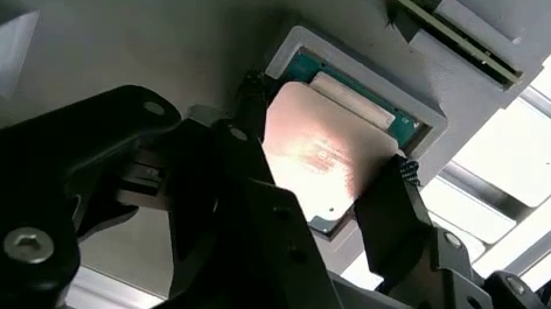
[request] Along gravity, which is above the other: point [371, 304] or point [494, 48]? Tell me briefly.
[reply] Point [371, 304] is higher.
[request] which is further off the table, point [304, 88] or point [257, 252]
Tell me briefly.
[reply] It's point [257, 252].
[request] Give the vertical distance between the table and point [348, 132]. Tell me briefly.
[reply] It's 2.0cm up.
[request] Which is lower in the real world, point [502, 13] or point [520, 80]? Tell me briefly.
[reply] Point [502, 13] is lower.
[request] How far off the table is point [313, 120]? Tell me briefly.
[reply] Its height is 2.0cm.
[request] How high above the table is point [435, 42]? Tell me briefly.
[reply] It's 2.6cm up.
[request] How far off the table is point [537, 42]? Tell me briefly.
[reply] It's 0.0cm up.
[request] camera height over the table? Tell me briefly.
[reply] The camera is at 14.1cm.
